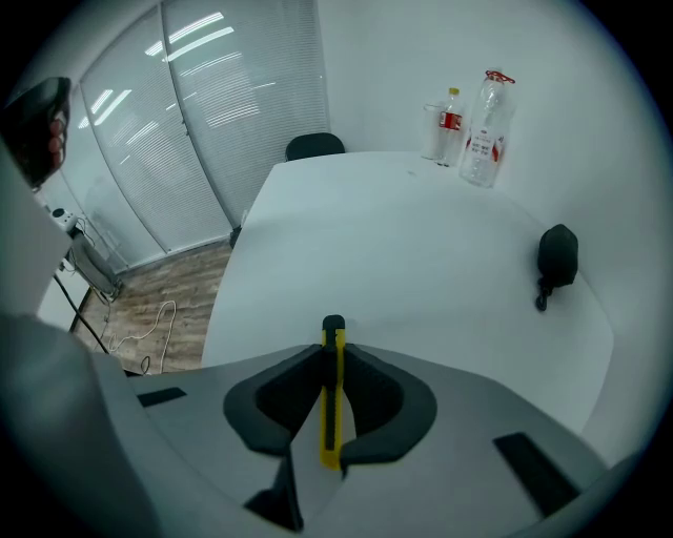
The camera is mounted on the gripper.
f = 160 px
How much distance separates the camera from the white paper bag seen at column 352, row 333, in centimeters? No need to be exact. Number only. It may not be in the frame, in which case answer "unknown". unknown
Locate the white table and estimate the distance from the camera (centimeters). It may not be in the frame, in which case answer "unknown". column 400, row 252, 18 cm
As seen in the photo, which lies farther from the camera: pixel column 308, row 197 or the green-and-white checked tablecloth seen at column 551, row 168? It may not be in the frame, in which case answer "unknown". unknown
